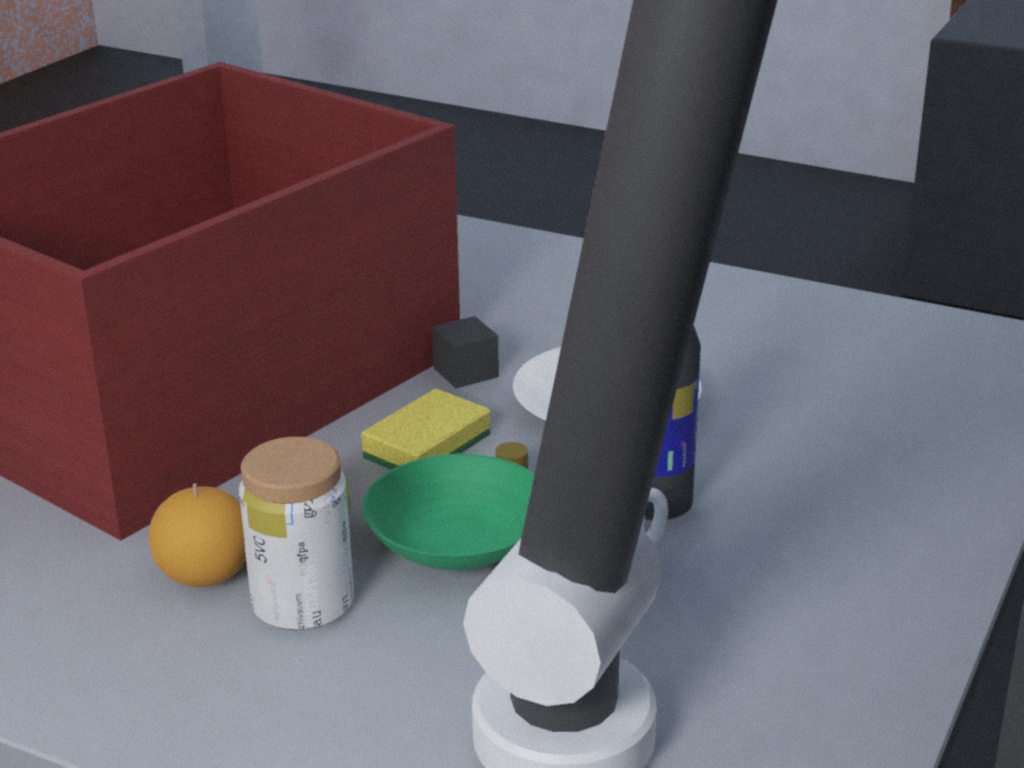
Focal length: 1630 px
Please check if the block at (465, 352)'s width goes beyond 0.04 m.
yes
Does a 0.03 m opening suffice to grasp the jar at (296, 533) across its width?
no
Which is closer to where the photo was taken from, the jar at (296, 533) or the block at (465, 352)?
the jar
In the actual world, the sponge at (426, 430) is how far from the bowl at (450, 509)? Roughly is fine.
0.1 m
